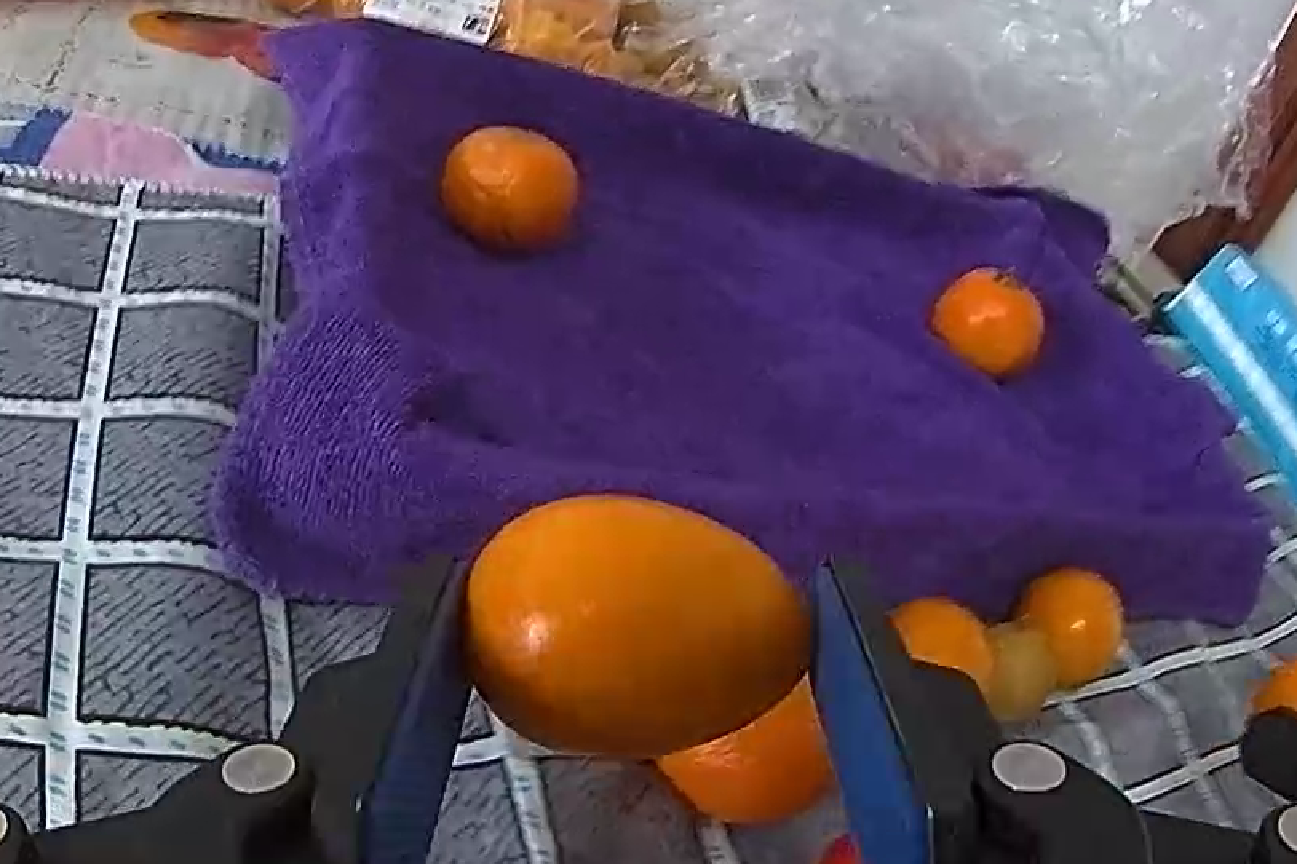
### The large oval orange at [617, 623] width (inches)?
1.6 inches

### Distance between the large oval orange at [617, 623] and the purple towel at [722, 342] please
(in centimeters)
21.8 centimeters

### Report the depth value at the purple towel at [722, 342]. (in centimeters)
31.5 centimeters

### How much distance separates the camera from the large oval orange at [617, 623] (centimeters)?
10.1 centimeters

